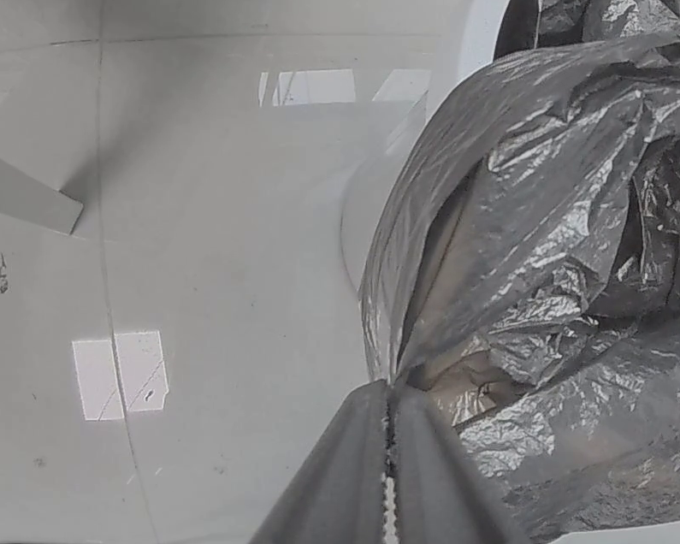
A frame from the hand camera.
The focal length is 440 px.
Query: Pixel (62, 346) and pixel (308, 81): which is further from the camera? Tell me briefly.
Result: Probably pixel (308, 81).
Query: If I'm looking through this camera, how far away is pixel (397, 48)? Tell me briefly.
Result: The depth is 375 mm.
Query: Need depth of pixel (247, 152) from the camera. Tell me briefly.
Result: 338 mm from the camera.
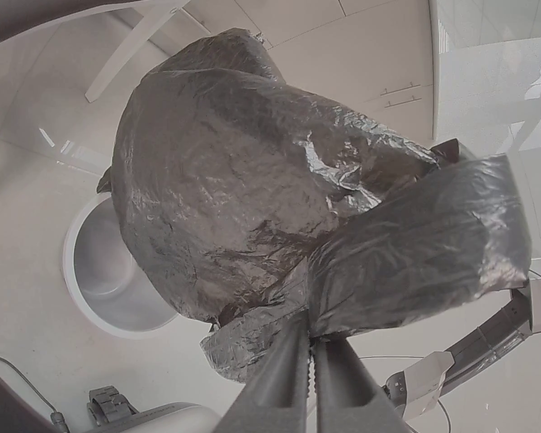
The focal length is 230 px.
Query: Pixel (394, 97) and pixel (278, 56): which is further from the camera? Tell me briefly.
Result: Probably pixel (394, 97).
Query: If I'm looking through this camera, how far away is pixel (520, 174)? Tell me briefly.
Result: The depth is 676 mm.
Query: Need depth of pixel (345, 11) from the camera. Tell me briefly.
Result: 435 mm from the camera.
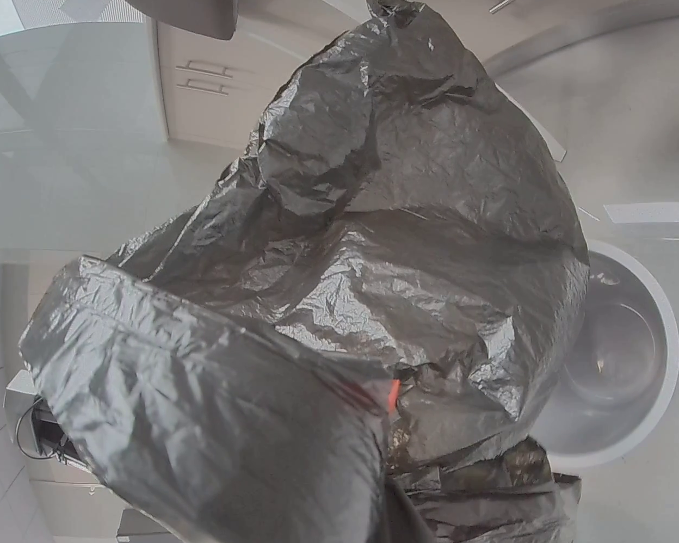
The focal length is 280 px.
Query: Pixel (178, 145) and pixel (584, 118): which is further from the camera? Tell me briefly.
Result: Probably pixel (178, 145).
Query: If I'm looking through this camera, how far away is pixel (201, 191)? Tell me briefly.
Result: The depth is 1036 mm.
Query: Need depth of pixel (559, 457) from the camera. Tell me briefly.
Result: 184 mm from the camera.
